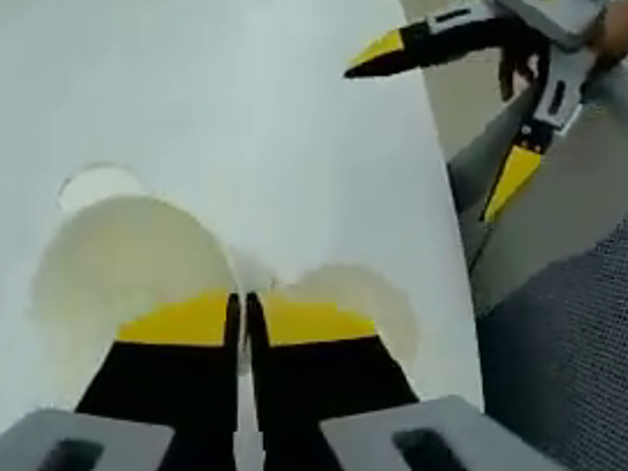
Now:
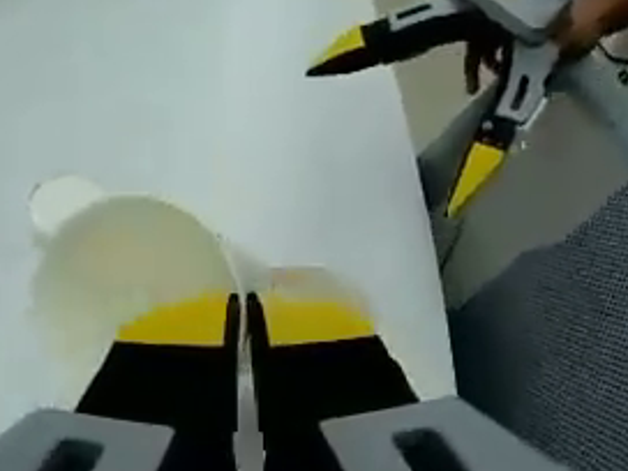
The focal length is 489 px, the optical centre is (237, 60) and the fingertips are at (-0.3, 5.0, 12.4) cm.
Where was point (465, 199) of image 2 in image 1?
[503, 203]
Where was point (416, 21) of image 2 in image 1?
[454, 26]
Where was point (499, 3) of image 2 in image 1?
[538, 8]
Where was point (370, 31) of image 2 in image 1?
[409, 33]
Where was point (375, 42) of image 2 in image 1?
[413, 45]
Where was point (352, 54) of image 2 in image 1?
[390, 56]
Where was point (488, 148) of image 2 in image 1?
[526, 153]
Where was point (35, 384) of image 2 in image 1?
[40, 382]
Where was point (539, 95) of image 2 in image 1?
[575, 101]
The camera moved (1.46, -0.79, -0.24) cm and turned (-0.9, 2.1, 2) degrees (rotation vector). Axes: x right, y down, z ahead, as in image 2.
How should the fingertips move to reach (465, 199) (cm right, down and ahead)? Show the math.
Same point in image 1: (503, 203)
Lens distortion: too large to triangulate
Estimated depth ≈ 26.6 cm
Right of the camera ≈ 13.9 cm
Down from the camera ≈ 8.4 cm
From the fingertips = (right, down, depth) - fingertips = (13.9, 8.4, 26.6) - (-0.3, 5.0, 12.4) = (14.2, 3.4, 14.2) cm
Would closing now pinch that exact spot? no
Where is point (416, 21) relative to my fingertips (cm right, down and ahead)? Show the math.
Same point in image 1: (454, 26)
Lens distortion: too large to triangulate
Estimated depth ≈ 33.6 cm
Right of the camera ≈ 13.0 cm
Down from the camera ≈ -2.8 cm
From the fingertips = (right, down, depth) - fingertips = (13.0, -2.8, 33.6) - (-0.3, 5.0, 12.4) = (13.3, -7.8, 21.2) cm
Would closing now pinch that exact spot? no
